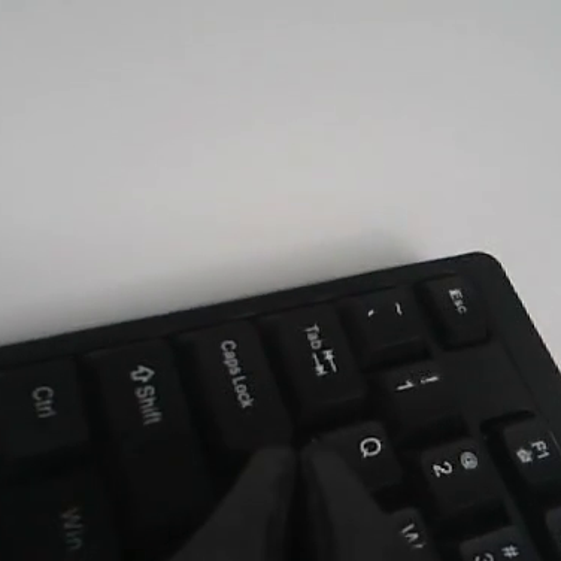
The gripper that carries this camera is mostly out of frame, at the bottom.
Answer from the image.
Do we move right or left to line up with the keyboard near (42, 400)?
left
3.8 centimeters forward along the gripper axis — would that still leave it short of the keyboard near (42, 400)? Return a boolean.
false
